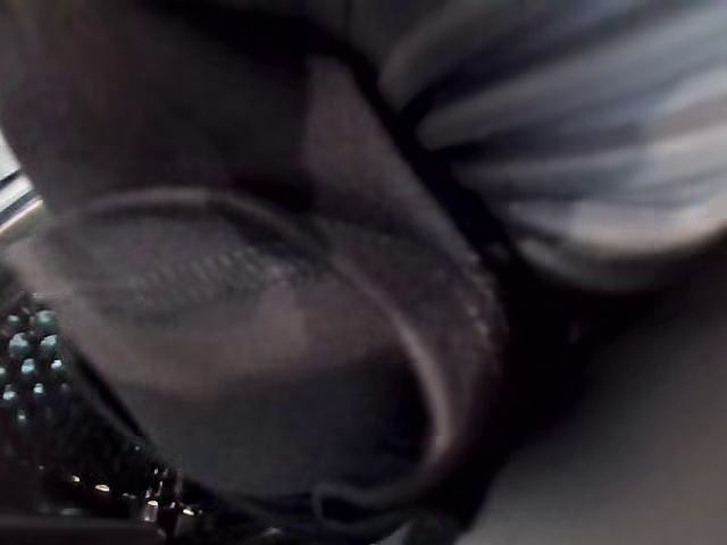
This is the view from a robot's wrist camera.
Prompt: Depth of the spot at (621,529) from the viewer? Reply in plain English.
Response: It's about 6.2 cm away.

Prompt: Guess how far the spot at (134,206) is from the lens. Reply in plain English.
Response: Approximately 6.1 cm.

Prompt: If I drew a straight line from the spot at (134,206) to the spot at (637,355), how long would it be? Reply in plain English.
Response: Around 9.6 cm.

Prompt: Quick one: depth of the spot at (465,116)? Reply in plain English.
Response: About 5.2 cm from the camera.

